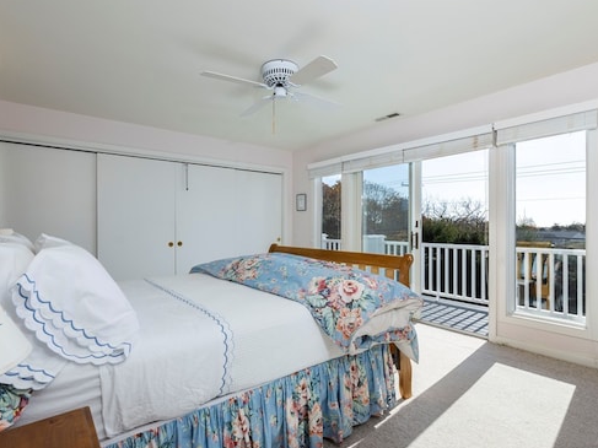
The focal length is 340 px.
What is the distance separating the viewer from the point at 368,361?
1.95 metres

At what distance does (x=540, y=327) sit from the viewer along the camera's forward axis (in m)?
2.94

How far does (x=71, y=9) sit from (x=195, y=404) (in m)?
2.18

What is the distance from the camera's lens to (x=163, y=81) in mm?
2789

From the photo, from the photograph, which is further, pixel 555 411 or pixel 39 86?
pixel 39 86

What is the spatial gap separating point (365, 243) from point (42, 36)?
379 centimetres

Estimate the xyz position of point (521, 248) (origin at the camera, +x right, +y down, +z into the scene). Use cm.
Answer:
(227, 25, 349)

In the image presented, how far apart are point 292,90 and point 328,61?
89 centimetres

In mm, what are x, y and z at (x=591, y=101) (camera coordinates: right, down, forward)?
(2231, -937, 2635)

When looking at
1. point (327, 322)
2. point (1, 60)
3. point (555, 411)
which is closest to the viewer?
point (327, 322)

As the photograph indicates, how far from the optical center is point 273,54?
92.4 inches

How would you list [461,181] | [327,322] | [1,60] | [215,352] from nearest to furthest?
1. [215,352]
2. [327,322]
3. [1,60]
4. [461,181]

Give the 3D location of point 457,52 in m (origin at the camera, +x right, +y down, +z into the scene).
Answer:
(1.11, -1.21, 2.40)

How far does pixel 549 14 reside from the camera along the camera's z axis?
2.01 m

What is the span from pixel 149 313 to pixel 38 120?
9.93ft

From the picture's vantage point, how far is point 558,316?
3.19 metres

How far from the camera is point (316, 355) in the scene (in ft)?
5.49

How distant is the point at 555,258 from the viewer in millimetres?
3428

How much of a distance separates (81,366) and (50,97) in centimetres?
307

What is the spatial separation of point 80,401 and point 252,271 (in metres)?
1.30

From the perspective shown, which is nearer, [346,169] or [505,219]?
[505,219]

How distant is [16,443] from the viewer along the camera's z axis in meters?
0.79

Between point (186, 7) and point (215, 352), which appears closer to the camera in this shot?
point (215, 352)
